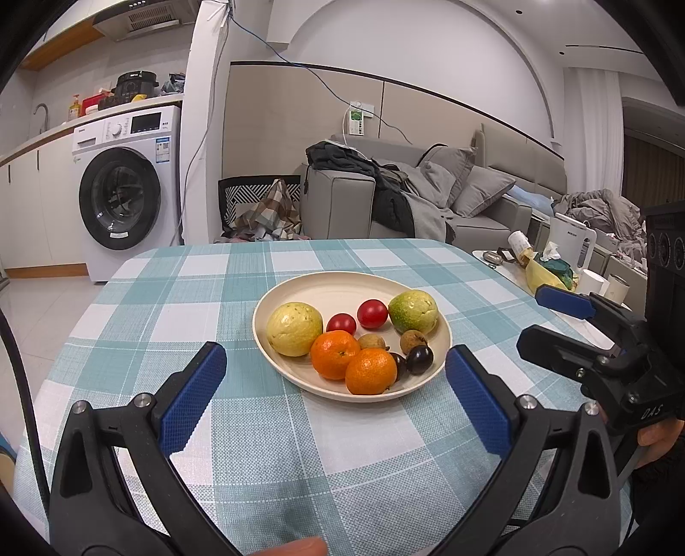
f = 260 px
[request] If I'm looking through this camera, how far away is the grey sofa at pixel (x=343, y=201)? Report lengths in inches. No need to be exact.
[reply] 47 in
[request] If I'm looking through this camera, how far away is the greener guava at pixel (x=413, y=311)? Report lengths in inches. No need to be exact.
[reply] 10 in
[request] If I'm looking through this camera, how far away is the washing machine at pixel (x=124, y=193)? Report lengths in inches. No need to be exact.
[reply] 42 in
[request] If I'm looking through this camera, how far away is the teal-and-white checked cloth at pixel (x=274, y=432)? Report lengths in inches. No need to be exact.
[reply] 6 in
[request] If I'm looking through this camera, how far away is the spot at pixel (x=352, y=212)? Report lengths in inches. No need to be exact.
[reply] 48 in
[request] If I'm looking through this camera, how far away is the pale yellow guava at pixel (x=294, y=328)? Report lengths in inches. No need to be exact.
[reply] 9 in
